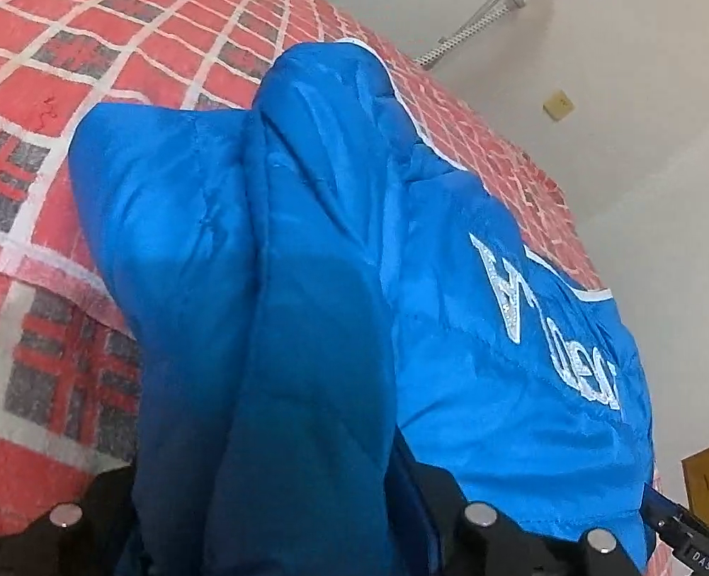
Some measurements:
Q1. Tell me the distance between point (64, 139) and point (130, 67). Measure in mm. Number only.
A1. 80

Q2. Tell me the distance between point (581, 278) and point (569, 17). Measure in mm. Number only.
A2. 894

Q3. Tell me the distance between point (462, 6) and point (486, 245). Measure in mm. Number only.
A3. 1092

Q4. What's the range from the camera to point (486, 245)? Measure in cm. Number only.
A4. 19.6

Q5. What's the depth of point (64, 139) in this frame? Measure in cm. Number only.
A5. 13.3

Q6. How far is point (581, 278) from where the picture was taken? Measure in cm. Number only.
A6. 62.8

